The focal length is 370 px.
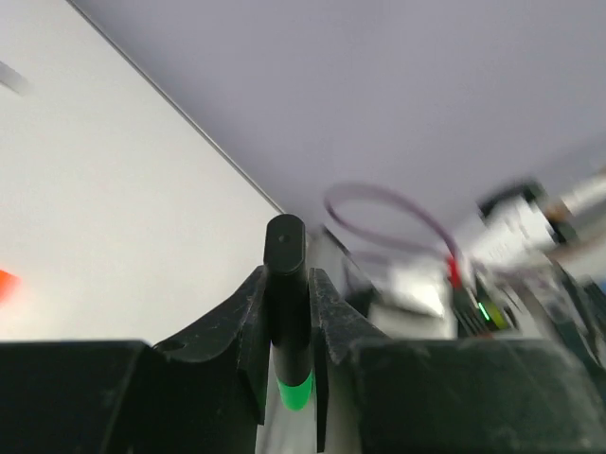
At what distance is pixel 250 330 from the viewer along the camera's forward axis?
84mm

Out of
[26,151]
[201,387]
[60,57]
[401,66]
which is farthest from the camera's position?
[401,66]

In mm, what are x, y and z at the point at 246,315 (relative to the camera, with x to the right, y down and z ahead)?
(-15, 21, 92)

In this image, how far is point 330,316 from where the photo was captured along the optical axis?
91mm

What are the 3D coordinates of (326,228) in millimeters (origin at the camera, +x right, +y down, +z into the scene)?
(48, -9, 879)

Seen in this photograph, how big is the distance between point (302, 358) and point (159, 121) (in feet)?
1.982

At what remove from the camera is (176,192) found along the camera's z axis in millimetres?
567

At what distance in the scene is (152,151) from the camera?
57.4cm

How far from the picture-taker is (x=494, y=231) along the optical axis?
18.12 inches

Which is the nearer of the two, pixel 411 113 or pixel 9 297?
pixel 9 297

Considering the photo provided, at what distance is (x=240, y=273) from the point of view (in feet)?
1.899

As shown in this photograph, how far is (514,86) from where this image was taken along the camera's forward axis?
2.159 ft

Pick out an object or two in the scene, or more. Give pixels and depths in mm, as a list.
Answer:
- black-barrelled pen [285,312]: 116 mm

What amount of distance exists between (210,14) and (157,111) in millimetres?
200

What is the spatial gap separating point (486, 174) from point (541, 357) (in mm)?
812

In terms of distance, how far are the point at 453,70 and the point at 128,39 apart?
0.606m

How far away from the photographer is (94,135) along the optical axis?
50.0cm

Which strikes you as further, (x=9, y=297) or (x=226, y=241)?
(x=226, y=241)
